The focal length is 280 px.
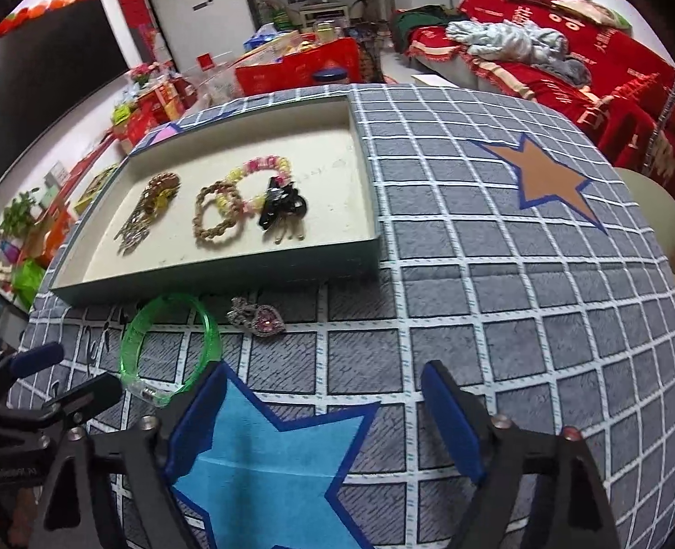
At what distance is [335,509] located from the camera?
0.308 feet

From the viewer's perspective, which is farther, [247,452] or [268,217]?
[268,217]

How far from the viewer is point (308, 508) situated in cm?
9.5

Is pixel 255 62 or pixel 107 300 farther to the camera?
pixel 255 62

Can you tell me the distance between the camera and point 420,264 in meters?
0.16

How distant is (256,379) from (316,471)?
0.06m

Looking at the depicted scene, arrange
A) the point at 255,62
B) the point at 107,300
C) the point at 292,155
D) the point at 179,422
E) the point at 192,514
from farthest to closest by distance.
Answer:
the point at 255,62
the point at 292,155
the point at 107,300
the point at 192,514
the point at 179,422

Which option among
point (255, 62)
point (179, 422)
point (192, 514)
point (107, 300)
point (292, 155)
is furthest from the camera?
point (255, 62)

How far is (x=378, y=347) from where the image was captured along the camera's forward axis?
13.9cm

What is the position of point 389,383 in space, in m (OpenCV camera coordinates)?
(0.026, 0.052, 0.127)

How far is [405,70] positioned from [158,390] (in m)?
2.79

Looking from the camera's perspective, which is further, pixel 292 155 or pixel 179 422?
pixel 292 155

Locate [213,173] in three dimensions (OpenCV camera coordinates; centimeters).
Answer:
(-12.2, -10.3, 24.7)

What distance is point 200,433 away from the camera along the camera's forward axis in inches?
2.82

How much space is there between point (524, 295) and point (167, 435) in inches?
7.30

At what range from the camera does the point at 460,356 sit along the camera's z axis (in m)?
0.13

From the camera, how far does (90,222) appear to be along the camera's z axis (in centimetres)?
21.3

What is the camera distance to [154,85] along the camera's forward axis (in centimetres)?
164.3

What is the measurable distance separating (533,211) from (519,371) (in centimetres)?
13.4

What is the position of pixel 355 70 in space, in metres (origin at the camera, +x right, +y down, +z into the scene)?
(0.060, -0.579, 0.644)

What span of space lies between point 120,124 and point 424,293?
8.349 ft

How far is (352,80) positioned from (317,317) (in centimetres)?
78.7

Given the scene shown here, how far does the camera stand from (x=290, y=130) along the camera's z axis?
274 millimetres
